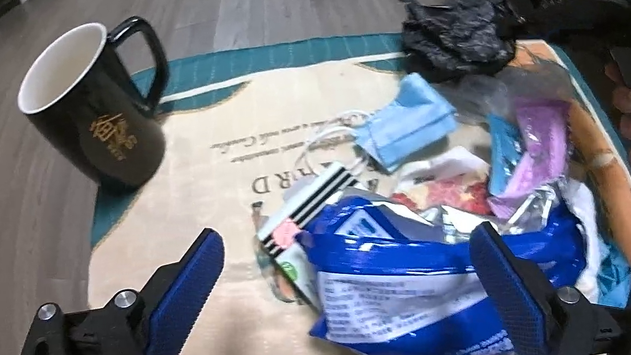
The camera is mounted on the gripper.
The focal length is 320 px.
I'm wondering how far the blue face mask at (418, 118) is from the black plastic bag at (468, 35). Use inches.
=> Straight line: 3.8 inches.
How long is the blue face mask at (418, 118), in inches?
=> It comes to about 2.7 inches.
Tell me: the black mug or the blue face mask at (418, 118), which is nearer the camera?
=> The black mug is closer.
